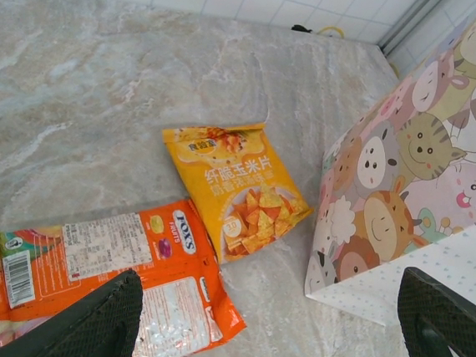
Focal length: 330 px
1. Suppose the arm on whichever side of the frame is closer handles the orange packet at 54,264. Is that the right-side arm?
no
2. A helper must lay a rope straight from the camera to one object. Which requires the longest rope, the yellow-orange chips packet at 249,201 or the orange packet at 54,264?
the yellow-orange chips packet
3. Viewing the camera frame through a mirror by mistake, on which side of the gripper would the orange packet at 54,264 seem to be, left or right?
right
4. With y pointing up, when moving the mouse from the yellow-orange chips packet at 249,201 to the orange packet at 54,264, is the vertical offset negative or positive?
negative
